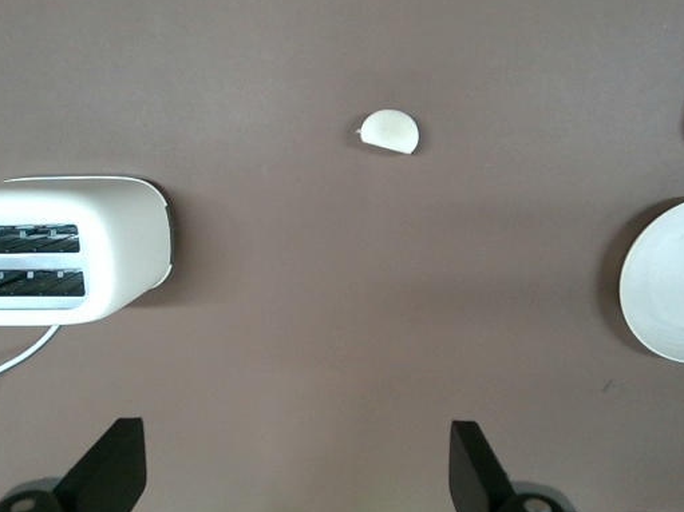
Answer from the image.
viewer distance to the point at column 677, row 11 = 55.9cm.
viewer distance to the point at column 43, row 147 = 60.1cm.
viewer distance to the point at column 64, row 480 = 11.6cm.
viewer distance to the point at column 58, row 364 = 65.9cm.
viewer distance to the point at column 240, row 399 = 66.4cm.
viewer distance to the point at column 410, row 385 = 65.5cm.
